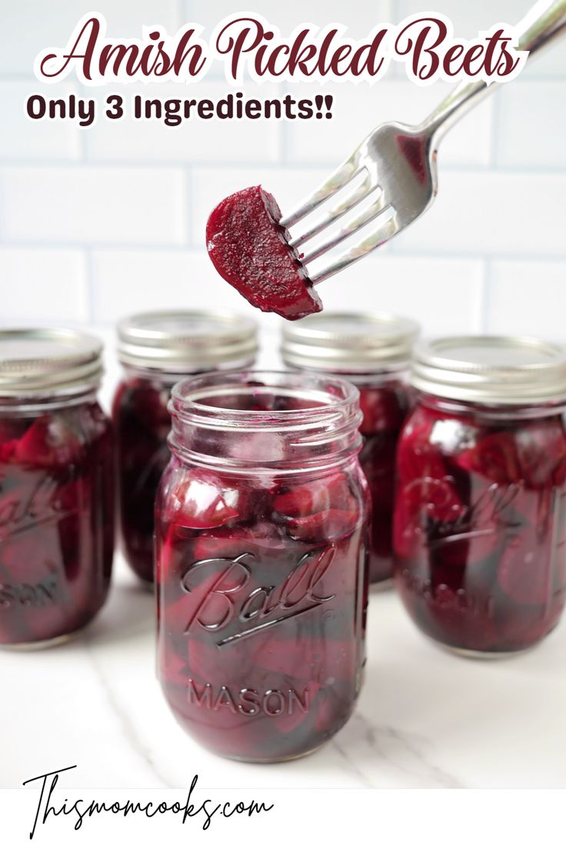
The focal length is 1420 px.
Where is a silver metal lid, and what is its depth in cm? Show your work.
Position in the image: (186, 341)
Edges: (118, 342), (255, 339)
Apparent size = √((255 - 118)² + (342 - 339)²) = 137 px
Actual size ≈ 6.2 cm
Distance = focal length · actual size / apparent size = 1420 · 6.2 / 137 = 64.3 cm
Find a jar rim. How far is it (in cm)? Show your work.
Position in the image: (267, 384)
Edges: (171, 397), (358, 394)
Apparent size = √((358 - 171)² + (397 - 394)²) = 187 px
Actual size ≈ 7.5 cm
Distance = focal length · actual size / apparent size = 1420 · 7.5 / 187 = 57.0 cm
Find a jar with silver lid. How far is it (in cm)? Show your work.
Position in the image: (148, 400)
Edges: (125, 557), (191, 311)
Apparent size = √((191 - 125)² + (557 - 311)²) = 255 px
Actual size ≈ 11.7 cm
Distance = focal length · actual size / apparent size = 1420 · 11.7 / 255 = 65.2 cm
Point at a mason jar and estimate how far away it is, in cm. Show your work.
Position in the image: (261, 561)
Edges: (258, 758), (264, 374)
Apparent size = √((264 - 258)² + (758 - 374)²) = 384 px
Actual size ≈ 14.3 cm
Distance = focal length · actual size / apparent size = 1420 · 14.3 / 384 = 52.9 cm
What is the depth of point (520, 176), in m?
0.738
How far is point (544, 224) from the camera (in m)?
0.744
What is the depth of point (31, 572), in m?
0.594
